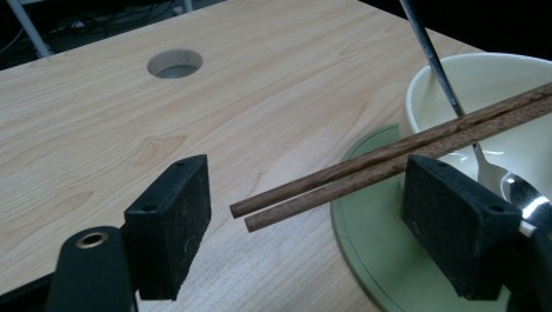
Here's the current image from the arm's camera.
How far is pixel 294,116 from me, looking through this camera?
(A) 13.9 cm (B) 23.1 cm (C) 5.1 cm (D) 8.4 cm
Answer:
B
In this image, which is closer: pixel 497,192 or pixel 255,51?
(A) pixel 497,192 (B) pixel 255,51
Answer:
A
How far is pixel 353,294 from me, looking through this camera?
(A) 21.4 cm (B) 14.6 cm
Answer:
B
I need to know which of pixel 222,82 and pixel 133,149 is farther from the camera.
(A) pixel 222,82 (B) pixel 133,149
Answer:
A
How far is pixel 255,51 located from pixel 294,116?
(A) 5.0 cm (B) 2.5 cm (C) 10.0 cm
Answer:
C
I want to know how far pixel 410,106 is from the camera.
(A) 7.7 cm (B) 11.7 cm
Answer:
B
